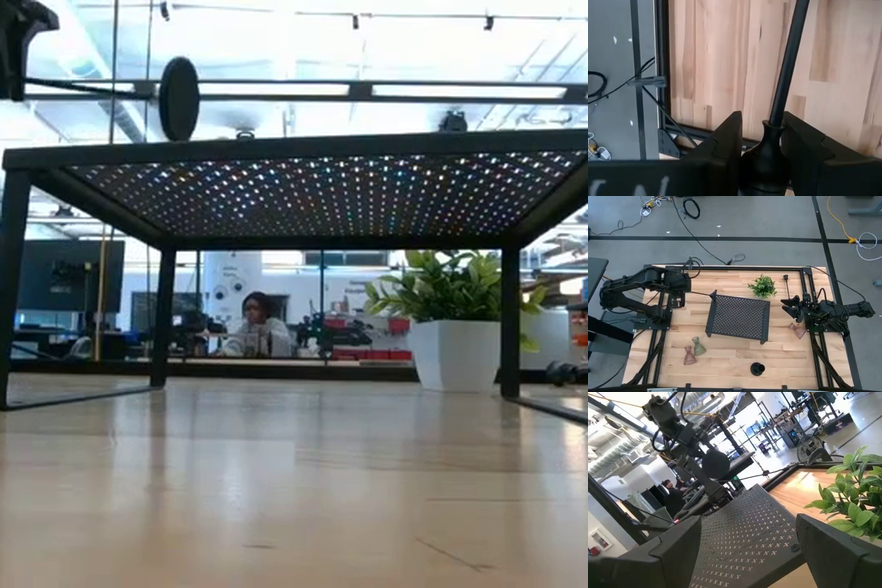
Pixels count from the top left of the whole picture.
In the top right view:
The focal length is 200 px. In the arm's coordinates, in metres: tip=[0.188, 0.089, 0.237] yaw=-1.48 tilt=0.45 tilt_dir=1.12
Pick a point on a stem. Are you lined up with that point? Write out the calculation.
Stem: pixel (790, 48)
Going straight down, the gripper lands at: (806, 82)
Offset right in the image ~ 0.017 m (measured in the arm's xy plane; from this camera angle, the point appears left of the landing spot)
Offset up in the image ~ 0.039 m
Image right, in the arm's axes = (cos(yaw), sin(yaw)) = (cos(-1.48), sin(-1.48)) = (0.091, -0.996)
Image up, in the arm's axes = (-sin(yaw), cos(yaw)) = (0.996, 0.091)
Move = offset right * image right + offset up * image up = 0.017 * (0.091, -0.996) + 0.039 * (0.996, 0.091) = (0.040, -0.013) m
Goal = tip + move = (0.188, 0.089) + (0.040, -0.013) = (0.228, 0.076) m
Length of the move = sqrt(0.040**2 + (-0.013)**2) = 0.042 m
Lined up (within 0.02 m)? 0.042 >= 0.02, so no
